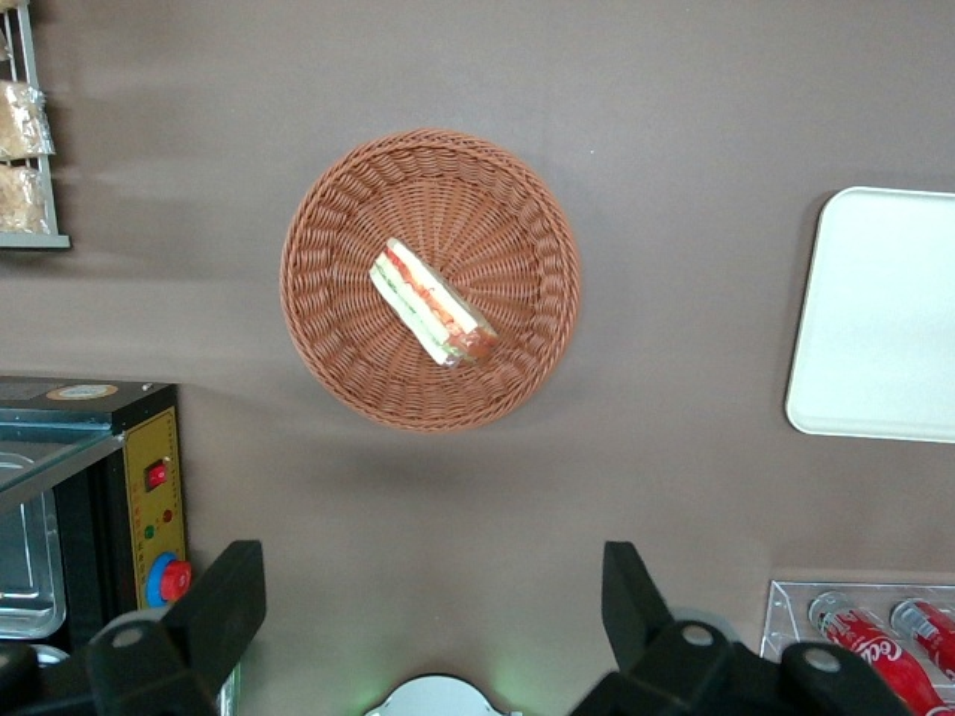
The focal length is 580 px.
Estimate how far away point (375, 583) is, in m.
0.692
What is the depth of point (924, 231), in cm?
59.9
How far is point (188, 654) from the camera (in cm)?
11.3
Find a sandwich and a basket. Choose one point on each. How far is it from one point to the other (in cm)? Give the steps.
Sandwich: pixel (433, 305), depth: about 52.3 cm
Basket: pixel (330, 321), depth: about 60.6 cm
Gap across the image: about 11.5 cm
Depth gap = 60.6 - 52.3 = 8.3 cm
Straight-line distance = sqrt(gap across the image^2 + depth gap^2) = sqrt(11.5^2 + 8.3^2) = 14.2 cm
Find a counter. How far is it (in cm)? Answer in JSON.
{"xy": [672, 120], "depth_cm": 58.2}
